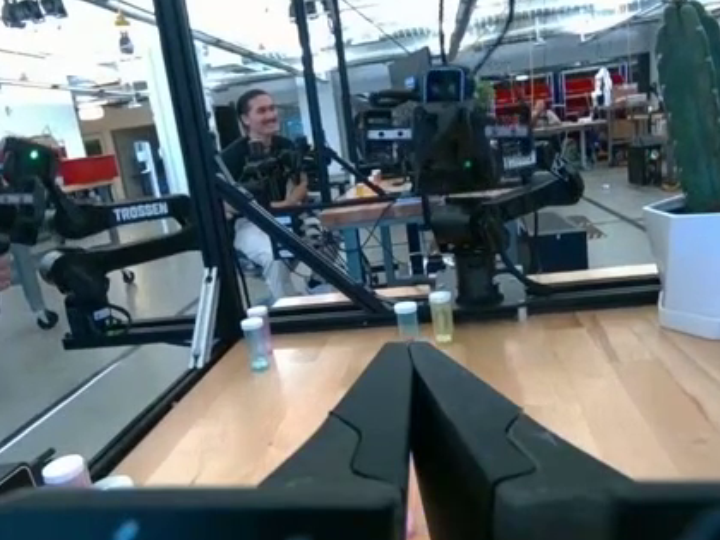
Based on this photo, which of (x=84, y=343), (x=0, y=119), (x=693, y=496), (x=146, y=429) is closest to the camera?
(x=693, y=496)

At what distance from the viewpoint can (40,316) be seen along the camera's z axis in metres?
4.530

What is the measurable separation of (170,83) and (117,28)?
4.734 m

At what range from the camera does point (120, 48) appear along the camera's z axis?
188.09 inches

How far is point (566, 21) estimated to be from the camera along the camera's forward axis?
178.59 inches

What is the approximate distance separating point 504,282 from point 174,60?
54.4 centimetres

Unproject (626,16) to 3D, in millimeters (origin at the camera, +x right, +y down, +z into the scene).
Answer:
(2171, -2065, 4515)

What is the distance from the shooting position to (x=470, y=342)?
685 mm

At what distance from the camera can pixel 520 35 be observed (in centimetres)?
457.5

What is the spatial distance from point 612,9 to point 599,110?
790mm

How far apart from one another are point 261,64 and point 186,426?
4.568m

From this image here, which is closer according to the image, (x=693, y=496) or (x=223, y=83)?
(x=693, y=496)

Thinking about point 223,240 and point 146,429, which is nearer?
point 146,429

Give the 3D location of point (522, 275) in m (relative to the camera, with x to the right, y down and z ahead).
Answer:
(0.223, 0.007, 0.770)

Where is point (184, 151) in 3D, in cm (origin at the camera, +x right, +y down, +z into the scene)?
(-24.1, -16.3, 77.2)

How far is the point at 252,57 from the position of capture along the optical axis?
458.0 centimetres

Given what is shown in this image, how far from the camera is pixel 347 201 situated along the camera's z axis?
7.355ft

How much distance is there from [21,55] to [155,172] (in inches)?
52.98

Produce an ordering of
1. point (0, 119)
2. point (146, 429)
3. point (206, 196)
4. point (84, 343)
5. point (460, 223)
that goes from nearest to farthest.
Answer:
point (146, 429)
point (460, 223)
point (206, 196)
point (84, 343)
point (0, 119)

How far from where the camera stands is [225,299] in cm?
81.2

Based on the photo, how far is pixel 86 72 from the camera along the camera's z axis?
471.5 cm

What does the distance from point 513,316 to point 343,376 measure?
252mm

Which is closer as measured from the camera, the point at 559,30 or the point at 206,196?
the point at 206,196
